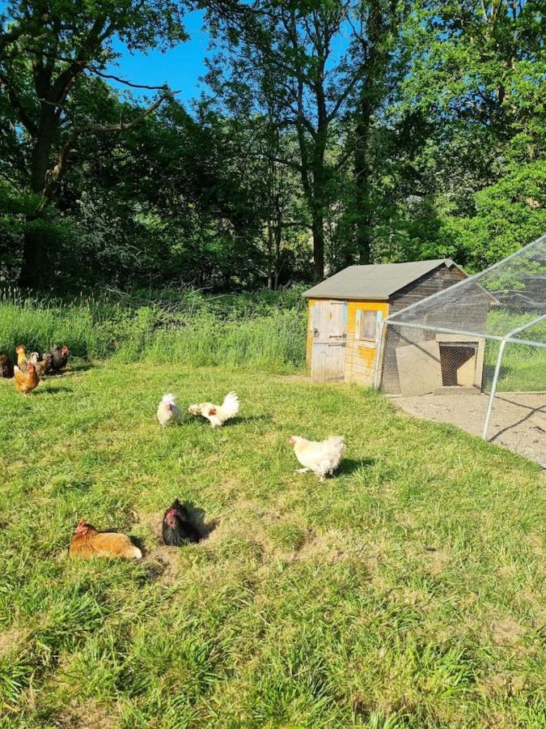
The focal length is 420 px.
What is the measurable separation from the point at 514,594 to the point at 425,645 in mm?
798

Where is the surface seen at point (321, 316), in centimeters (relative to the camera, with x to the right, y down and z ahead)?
(107, -106, 930)

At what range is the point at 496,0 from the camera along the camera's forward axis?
13109 millimetres

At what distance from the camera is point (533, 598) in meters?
2.59

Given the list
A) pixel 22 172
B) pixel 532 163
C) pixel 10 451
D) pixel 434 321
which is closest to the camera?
pixel 10 451

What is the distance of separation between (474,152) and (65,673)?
723 inches

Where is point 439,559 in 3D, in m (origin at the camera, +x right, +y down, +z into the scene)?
(1.16, 1.36, 2.94)

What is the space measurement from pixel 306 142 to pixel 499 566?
17303 millimetres

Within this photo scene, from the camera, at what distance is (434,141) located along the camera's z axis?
1644 centimetres

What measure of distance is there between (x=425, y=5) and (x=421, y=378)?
1425 centimetres

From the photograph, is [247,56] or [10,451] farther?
[247,56]

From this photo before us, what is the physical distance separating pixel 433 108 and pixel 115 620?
19.0 m

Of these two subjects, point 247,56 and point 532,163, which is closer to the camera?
point 532,163

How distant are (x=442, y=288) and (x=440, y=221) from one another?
812 centimetres

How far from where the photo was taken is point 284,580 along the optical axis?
264cm

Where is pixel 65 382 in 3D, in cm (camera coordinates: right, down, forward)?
(-371, 33, 755)

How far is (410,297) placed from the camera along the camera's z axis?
7.88 metres

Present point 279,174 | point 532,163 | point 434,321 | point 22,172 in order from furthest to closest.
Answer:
point 279,174, point 22,172, point 532,163, point 434,321

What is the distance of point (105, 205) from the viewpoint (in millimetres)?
15320

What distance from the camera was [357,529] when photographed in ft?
10.6

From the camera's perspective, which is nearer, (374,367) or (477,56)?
(374,367)

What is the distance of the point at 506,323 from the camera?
6.59 metres

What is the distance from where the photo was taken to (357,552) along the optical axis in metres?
2.97
